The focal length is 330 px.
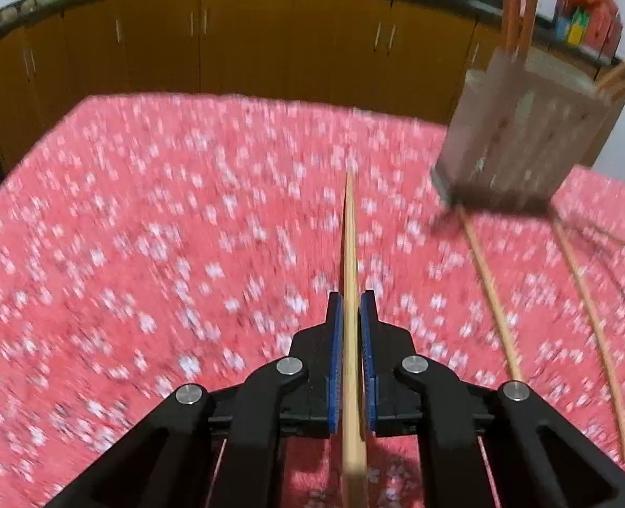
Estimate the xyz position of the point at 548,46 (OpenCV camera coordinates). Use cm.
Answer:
(107.8, -95.0, 98.7)

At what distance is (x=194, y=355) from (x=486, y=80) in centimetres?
26.6

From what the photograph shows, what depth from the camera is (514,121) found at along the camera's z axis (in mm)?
200

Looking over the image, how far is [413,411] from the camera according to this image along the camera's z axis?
6.9 cm

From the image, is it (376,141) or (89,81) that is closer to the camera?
(376,141)

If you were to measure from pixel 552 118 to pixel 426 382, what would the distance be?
0.795 feet

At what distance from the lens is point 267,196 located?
25.6 cm

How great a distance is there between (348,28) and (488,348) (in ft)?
4.231

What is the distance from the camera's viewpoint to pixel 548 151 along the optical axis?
0.717 ft

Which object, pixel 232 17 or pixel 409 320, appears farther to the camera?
pixel 232 17

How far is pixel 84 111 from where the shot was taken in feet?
1.057

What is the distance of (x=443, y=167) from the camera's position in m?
0.273

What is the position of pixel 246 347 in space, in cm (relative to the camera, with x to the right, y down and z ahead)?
(-3.8, 5.3, 17.5)

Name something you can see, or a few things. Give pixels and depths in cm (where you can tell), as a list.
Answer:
- red flowered tablecloth [141,246]: 20.9 cm
- long wooden chopstick [350,246]
- beige perforated utensil holder [522,135]: 20.9 cm

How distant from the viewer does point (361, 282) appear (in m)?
0.211

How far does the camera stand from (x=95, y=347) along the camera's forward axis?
0.159m

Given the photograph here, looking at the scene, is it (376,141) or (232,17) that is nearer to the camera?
(376,141)

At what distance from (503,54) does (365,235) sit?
16.8 centimetres
